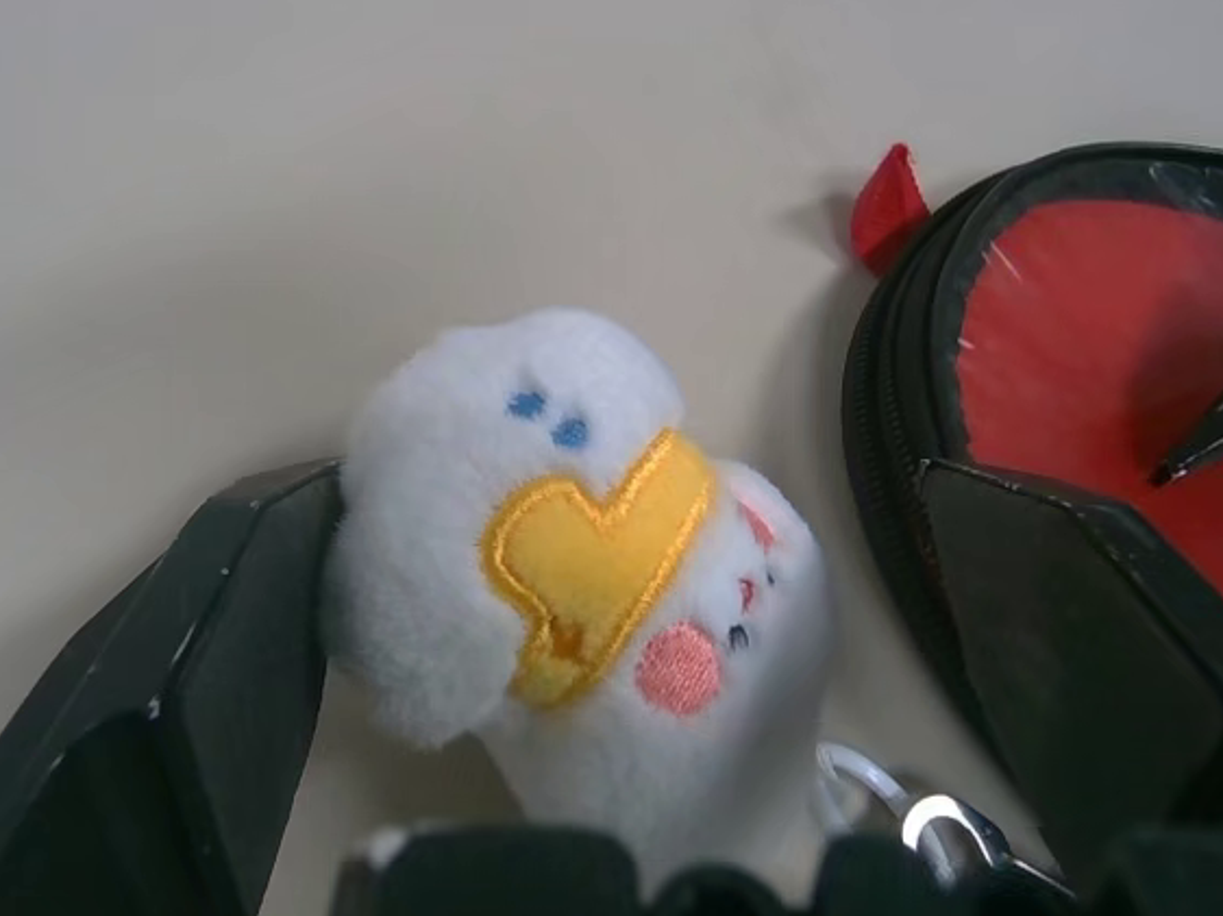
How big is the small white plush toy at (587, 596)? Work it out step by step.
True size: about 6.7 cm
Opposite edges: (363, 410), (788, 764)
Size in pixels = sqrt((788 - 363)^2 + (764 - 410)^2) = 553 px
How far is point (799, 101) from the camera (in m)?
0.201
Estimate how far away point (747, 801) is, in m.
0.101
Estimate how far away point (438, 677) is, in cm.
8.8
